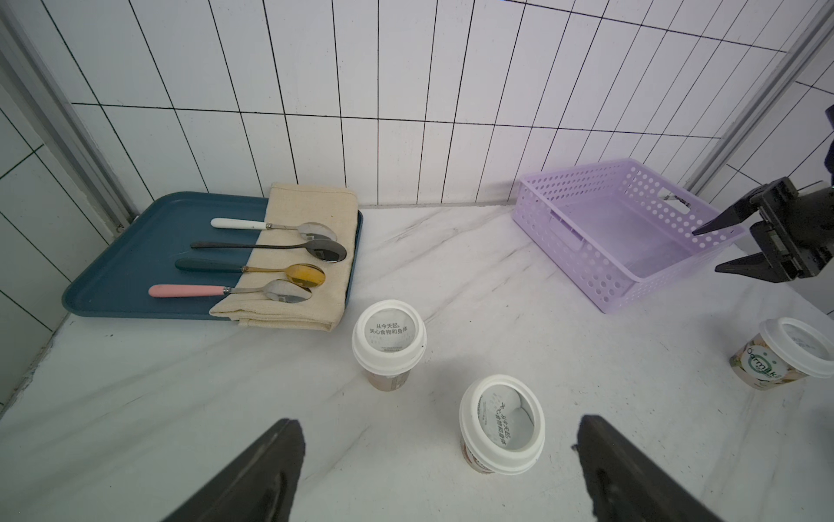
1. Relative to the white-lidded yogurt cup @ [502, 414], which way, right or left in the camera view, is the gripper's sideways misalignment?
left
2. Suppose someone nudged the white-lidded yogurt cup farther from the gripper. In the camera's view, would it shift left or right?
right
